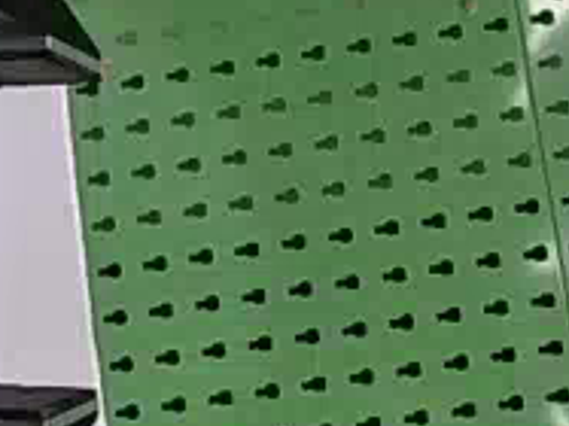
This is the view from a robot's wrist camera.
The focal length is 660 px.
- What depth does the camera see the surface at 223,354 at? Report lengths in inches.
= 28.3
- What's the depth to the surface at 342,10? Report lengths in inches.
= 28.4
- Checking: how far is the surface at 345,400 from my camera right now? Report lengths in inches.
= 26.7
